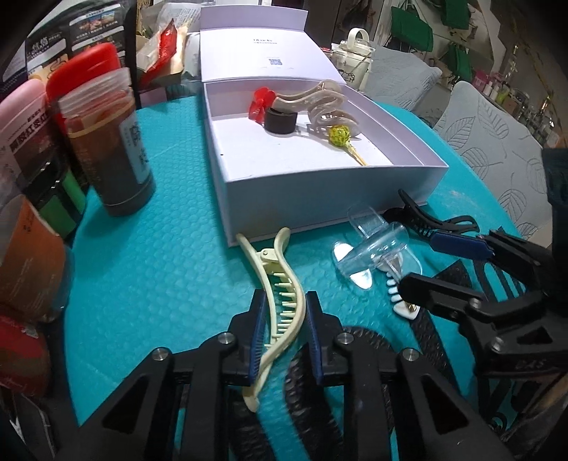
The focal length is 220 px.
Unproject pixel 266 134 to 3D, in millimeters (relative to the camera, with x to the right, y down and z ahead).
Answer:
(-20, -128, 242)

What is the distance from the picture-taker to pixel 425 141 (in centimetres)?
32.3

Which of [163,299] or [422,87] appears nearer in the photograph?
[163,299]

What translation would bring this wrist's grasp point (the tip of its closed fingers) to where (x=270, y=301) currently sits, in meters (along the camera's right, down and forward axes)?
(-0.007, -0.001, -0.013)

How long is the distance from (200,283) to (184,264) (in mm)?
20

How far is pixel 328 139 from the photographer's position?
254 millimetres

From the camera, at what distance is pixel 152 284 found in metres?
0.128

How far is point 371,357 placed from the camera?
0.065 metres

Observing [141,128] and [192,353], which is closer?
[192,353]

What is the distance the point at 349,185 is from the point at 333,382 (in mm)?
121

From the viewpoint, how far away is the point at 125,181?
0.134 metres

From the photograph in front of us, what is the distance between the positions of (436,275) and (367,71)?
462 mm

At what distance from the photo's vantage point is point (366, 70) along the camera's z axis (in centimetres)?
35.5

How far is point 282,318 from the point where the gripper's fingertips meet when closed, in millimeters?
16

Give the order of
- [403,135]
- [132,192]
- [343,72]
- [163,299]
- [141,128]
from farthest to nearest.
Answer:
[343,72] > [141,128] > [403,135] > [132,192] > [163,299]

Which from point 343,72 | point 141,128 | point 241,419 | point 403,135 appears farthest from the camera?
point 343,72

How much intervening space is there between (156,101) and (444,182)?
481 mm

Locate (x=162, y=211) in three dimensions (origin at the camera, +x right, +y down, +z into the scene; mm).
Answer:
(-101, -24, 162)

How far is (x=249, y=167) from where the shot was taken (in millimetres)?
202

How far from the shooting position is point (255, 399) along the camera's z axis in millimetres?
93

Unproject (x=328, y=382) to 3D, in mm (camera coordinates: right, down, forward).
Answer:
(16, 50, 64)

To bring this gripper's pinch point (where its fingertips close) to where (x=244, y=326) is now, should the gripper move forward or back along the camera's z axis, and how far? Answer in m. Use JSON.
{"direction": "back", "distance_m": 0.042}

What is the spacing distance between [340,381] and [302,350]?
0.057 m

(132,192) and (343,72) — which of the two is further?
(343,72)

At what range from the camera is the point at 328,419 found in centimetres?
9.3

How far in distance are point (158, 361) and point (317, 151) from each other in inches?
9.46

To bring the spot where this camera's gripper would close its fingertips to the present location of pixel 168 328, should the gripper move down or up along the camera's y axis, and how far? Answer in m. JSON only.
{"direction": "down", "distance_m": 0.020}
